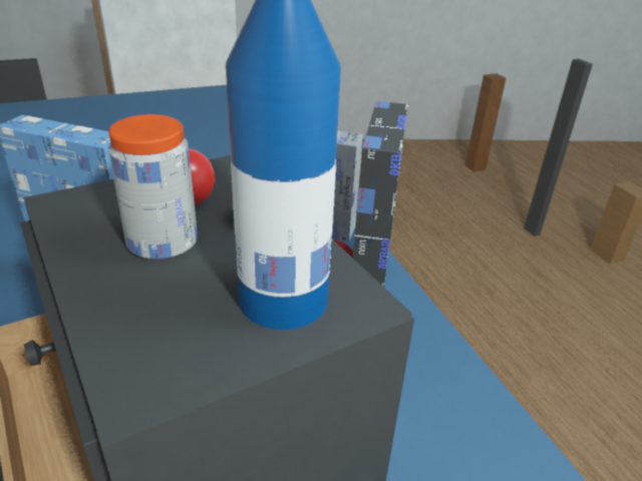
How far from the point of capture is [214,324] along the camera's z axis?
0.516 meters

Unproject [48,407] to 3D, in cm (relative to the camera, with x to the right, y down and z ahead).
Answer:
(-36.1, 22.1, 73.2)

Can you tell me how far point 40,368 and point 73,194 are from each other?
0.268 metres

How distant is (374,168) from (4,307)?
0.657 metres

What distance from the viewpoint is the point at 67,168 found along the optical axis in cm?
80.3

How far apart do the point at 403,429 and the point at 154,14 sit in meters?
1.644

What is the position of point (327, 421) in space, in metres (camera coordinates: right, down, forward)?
(0.006, 0.178, 0.542)

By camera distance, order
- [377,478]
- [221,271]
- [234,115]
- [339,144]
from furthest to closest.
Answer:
[339,144], [377,478], [221,271], [234,115]

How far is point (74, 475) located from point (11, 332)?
216 millimetres

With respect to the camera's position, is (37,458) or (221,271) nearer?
(221,271)

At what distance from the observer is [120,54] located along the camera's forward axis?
6.171 feet

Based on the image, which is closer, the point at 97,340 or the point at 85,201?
the point at 97,340

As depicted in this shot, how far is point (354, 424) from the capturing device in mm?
572

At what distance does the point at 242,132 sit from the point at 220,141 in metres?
1.130

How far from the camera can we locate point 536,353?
211.0 cm

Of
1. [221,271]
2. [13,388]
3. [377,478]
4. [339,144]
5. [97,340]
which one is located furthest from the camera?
[339,144]

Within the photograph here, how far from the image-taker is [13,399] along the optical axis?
74.1 cm

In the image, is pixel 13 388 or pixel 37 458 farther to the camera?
pixel 13 388

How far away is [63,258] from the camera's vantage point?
1.944 ft

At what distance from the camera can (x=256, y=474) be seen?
1.717 feet

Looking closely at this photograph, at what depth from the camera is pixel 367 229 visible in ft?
2.686

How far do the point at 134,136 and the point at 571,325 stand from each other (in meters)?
2.147

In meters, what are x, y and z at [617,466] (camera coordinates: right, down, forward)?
(0.919, 0.702, 1.712)
